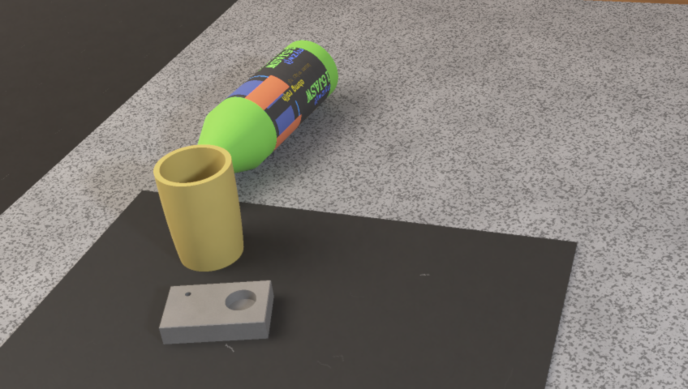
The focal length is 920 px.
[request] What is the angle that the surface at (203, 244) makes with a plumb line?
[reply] 4 degrees.
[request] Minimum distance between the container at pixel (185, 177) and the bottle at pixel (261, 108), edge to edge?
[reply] 2.6 centimetres.
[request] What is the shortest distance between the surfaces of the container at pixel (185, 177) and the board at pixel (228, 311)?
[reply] 2.9 centimetres.
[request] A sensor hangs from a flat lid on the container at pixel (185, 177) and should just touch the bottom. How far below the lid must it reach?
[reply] 6.5 centimetres.
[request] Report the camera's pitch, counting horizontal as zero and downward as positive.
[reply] 34 degrees.
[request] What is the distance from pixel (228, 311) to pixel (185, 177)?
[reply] 11.4 centimetres.
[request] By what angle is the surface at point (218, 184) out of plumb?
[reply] 0 degrees.
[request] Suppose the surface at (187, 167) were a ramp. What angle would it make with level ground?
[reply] 89 degrees.
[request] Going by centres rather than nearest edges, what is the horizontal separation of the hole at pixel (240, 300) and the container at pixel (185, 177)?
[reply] 7.9 centimetres.
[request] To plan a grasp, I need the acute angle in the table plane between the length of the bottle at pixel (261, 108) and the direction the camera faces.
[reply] 30 degrees.
